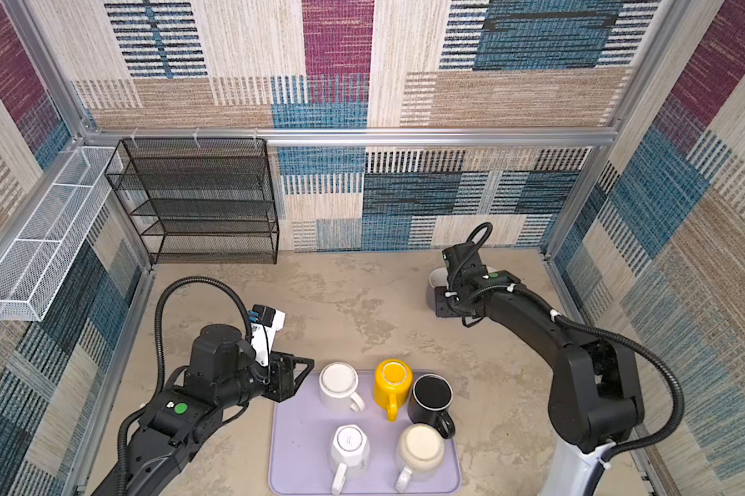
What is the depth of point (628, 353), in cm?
52.1
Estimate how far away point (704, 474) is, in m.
0.76
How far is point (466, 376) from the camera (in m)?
0.98
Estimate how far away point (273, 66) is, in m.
0.86
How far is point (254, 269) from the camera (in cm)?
120.8
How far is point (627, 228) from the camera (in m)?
0.95
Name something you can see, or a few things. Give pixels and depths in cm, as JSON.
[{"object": "cream upside-down mug", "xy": [421, 446], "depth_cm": 78.8}, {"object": "white upside-down mug", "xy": [338, 383], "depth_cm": 88.6}, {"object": "black mesh wire shelf", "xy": [190, 200], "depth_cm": 112.6}, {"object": "black ceramic mug", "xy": [431, 394], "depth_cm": 84.8}]
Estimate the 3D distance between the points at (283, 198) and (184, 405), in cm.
71.9
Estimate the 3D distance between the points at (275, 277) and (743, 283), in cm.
96.6
